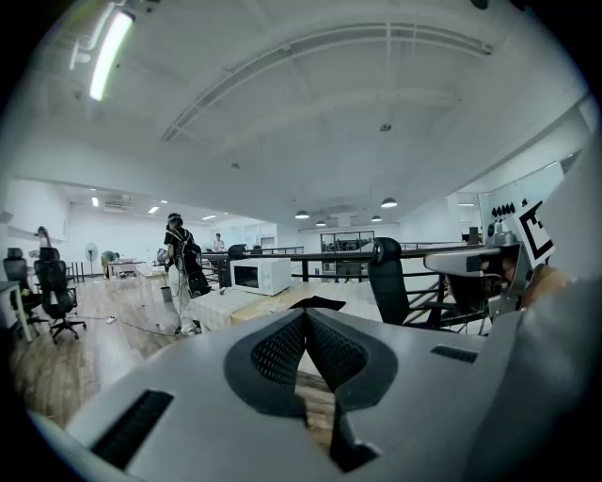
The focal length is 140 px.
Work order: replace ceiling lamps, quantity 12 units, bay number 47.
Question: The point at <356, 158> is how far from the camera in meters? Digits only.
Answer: 3.3

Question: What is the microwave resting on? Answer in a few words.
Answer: On a table

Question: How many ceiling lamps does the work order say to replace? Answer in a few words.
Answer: 12 units

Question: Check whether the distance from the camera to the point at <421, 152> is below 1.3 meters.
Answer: No

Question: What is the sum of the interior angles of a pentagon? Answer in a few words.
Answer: 540 degrees

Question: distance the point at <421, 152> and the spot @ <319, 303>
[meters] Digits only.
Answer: 4.2

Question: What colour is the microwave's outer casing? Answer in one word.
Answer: White

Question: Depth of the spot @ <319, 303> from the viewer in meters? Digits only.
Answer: 0.8

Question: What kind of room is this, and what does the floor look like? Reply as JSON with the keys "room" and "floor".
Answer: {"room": "open office or workshop", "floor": "wood planks"}

